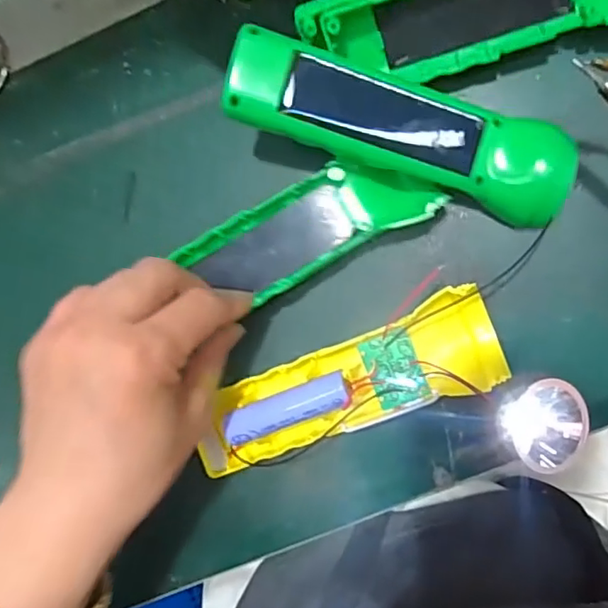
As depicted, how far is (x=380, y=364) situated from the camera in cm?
27.3

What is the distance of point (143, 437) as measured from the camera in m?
0.232

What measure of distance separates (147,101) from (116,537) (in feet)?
0.730

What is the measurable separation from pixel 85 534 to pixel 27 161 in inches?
8.23

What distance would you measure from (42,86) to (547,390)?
0.318 metres

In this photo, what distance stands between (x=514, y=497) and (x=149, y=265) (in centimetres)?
26.9

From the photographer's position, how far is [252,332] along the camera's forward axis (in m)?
0.312

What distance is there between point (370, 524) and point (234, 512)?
10.3cm

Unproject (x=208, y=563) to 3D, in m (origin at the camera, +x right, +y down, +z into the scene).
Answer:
(-0.050, 0.144, 0.325)

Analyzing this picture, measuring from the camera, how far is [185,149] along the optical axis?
1.050 feet

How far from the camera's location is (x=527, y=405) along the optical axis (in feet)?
0.867

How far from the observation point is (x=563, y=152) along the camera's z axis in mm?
252

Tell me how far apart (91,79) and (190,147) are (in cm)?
7.0

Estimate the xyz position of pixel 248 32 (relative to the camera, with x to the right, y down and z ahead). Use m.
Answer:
(-0.022, -0.119, 0.256)

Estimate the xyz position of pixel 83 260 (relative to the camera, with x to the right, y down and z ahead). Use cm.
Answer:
(-12.1, -2.5, 34.3)

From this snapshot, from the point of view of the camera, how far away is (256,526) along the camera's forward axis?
0.317m

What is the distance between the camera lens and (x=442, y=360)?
0.281 m

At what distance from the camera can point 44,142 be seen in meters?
0.337
